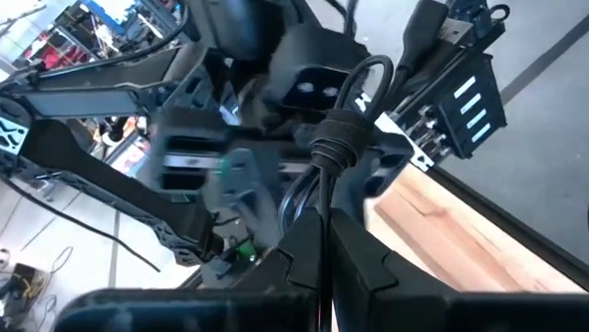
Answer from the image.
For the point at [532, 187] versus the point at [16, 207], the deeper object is the point at [16, 207].
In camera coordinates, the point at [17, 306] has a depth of 129.4 inches.
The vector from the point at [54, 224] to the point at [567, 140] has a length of 211.5 inches.
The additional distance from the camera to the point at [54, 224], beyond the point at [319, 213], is 166.2 inches.
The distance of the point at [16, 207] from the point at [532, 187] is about 237.5 inches.
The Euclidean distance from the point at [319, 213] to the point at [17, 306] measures 178.2 inches.
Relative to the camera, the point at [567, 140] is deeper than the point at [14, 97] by 34.4 inches.
